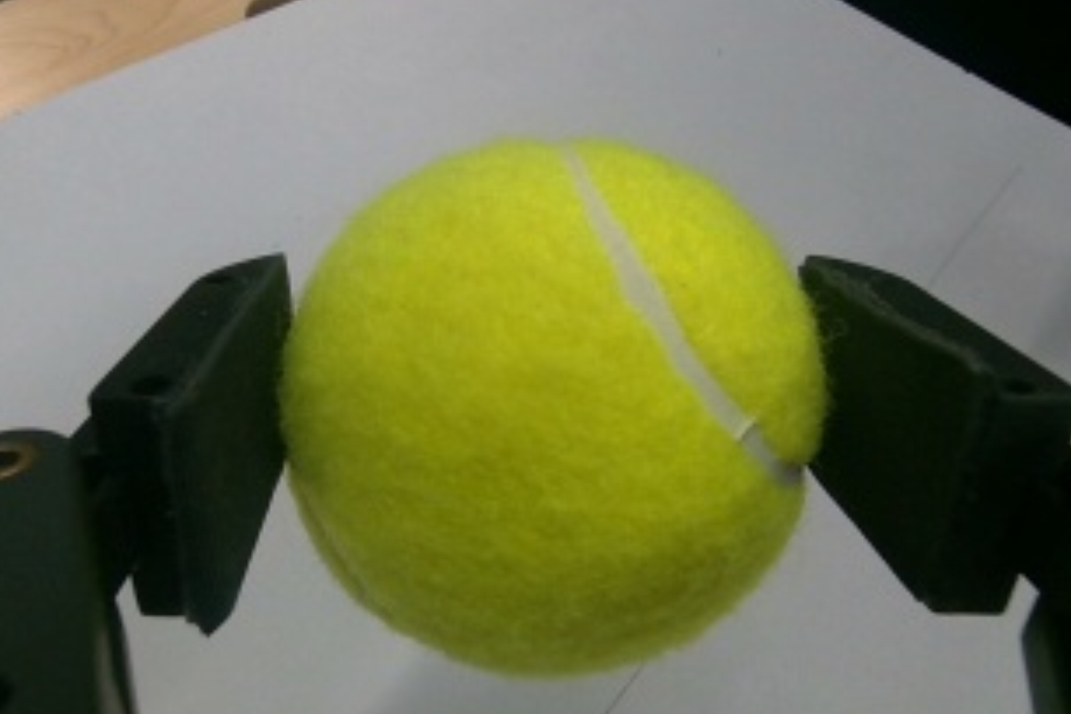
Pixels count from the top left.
gripper opening for the yellow-green tennis ball: 0.067 m
the yellow-green tennis ball z-depth: 0.081 m
